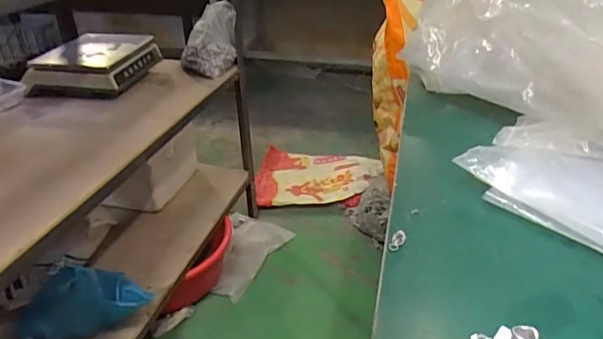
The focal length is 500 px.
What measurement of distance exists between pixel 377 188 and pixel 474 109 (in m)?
0.861

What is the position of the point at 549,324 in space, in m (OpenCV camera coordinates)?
(0.228, 0.143, 0.458)

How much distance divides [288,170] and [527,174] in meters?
1.479

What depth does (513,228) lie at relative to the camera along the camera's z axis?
57.5cm

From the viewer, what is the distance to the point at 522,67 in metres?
0.784

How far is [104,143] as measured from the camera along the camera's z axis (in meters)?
1.142

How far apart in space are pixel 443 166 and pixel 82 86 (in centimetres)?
101.8

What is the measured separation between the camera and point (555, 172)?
630 millimetres

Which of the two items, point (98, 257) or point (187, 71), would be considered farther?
point (187, 71)

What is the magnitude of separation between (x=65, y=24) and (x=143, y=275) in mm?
1040

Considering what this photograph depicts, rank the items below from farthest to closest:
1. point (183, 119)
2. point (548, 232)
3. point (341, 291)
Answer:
1. point (341, 291)
2. point (183, 119)
3. point (548, 232)

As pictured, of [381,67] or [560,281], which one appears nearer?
[560,281]

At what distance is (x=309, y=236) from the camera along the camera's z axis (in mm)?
1720

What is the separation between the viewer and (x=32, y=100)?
1.339m

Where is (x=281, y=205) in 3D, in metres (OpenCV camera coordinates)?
(-0.074, 0.134, 1.840)

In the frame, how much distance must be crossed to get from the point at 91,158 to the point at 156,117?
17.8 cm

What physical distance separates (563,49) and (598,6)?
0.222 meters

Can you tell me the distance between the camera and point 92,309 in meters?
1.090

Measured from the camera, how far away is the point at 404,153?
763mm

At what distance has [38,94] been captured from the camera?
135.1 cm

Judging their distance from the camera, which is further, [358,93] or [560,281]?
[358,93]

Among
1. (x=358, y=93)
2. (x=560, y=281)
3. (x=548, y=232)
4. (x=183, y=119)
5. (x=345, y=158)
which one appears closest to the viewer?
(x=560, y=281)

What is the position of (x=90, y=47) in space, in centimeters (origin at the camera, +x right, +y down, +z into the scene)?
(-63.9, -37.0, 150.3)
